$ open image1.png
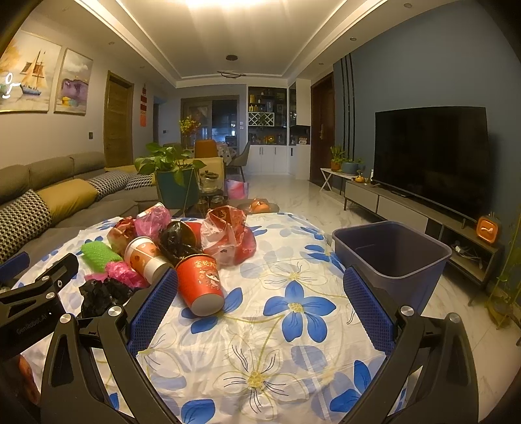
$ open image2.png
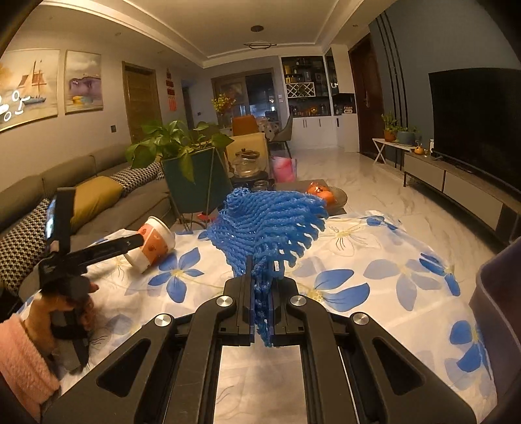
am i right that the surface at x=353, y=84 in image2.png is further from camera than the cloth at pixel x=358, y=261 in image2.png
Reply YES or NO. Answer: YES
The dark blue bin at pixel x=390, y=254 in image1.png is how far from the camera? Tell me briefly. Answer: It's about 0.48 m away.
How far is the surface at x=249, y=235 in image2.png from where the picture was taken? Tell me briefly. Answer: The depth is 0.13 m.
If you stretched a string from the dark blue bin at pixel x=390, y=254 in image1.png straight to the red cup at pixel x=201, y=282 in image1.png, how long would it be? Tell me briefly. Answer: The distance is about 0.50 m.
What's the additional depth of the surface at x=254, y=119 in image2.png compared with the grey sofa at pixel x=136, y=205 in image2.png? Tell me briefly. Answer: The surface at x=254, y=119 in image2.png is farther by 1.64 m.
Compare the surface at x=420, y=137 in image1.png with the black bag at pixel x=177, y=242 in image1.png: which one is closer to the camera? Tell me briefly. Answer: The black bag at pixel x=177, y=242 in image1.png, it seems.
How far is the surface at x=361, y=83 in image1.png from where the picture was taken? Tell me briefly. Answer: I'd say 2.19 m.
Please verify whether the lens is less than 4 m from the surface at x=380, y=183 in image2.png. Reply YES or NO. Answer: YES
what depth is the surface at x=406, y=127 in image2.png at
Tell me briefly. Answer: Approximately 1.99 m.
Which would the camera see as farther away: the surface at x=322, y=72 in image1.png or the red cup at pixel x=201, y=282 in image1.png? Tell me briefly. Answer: The surface at x=322, y=72 in image1.png is further away.
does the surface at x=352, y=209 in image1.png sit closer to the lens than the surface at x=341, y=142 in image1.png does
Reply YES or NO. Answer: YES
